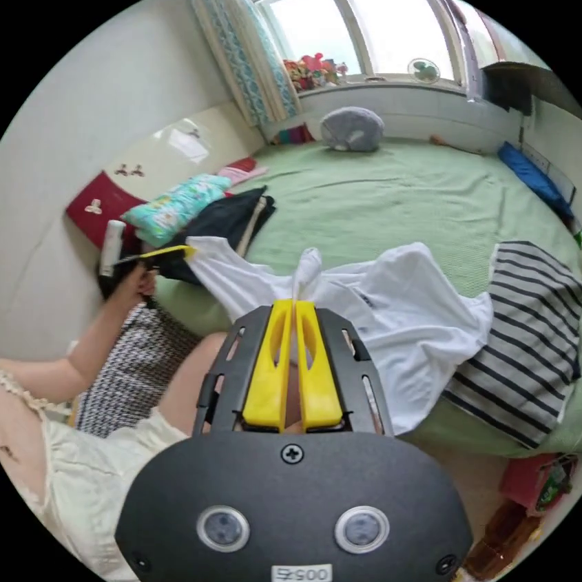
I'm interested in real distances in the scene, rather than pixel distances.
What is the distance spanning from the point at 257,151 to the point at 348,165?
977mm

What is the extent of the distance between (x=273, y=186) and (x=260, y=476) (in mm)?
961

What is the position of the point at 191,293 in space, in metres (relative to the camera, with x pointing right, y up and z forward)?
(-0.329, -0.002, 0.584)

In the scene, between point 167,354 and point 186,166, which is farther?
point 186,166

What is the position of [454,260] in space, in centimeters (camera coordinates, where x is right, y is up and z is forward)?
(35.3, 7.3, 32.1)

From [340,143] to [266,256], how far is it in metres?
0.941

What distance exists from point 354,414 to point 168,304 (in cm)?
72.7

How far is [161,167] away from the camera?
85.2 centimetres

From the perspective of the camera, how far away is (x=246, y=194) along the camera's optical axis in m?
0.581

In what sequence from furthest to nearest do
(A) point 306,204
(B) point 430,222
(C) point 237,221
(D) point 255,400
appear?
(A) point 306,204 > (C) point 237,221 > (B) point 430,222 > (D) point 255,400

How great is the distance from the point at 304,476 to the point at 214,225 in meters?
0.607

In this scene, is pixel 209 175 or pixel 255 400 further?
pixel 209 175

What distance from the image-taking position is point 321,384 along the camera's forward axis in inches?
2.64

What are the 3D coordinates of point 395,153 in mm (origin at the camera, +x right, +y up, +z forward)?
(540, 744, 787)

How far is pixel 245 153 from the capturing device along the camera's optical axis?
1.288m

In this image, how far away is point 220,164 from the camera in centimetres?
114.3

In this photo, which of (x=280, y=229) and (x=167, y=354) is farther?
(x=167, y=354)

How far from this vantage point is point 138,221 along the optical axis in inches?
24.75

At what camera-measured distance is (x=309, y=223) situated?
0.559m

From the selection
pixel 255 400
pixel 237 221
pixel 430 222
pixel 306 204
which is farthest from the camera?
pixel 306 204

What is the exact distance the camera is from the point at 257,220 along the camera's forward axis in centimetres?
59.0

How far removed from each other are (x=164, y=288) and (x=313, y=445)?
2.620ft

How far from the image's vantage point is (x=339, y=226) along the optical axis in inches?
20.18
